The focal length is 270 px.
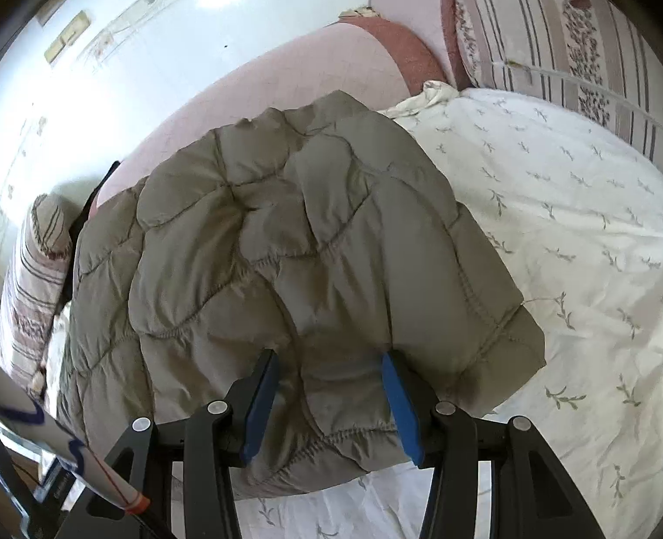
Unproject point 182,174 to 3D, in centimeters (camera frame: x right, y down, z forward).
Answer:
(-12.8, -8.4, 19.6)

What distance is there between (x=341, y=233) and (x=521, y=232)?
0.461ft

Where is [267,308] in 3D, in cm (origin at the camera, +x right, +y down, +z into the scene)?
(-3.1, 1.8, 12.6)

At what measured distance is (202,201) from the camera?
0.586 feet

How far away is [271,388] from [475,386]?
3.23 inches

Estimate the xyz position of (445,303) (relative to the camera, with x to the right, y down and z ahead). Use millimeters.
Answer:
(46, 13, 101)

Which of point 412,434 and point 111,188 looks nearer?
point 412,434

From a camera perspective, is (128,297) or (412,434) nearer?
(412,434)

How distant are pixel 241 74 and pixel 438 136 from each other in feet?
1.125

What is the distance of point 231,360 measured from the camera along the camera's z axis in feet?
0.375

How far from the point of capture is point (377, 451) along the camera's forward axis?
0.092 metres

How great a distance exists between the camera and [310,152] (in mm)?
178

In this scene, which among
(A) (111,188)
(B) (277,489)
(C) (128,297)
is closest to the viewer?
(B) (277,489)

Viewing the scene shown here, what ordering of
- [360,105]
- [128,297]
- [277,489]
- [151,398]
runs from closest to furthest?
1. [277,489]
2. [151,398]
3. [128,297]
4. [360,105]

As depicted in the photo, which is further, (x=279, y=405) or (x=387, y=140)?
(x=387, y=140)

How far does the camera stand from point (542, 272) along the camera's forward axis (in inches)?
5.48

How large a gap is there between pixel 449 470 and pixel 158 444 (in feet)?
0.266

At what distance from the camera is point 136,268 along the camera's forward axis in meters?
0.163

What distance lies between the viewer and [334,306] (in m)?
0.120

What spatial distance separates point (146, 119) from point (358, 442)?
0.792 metres

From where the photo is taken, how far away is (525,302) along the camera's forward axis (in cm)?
13.4

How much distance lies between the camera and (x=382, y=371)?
10.2cm

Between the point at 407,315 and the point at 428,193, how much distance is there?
62 mm
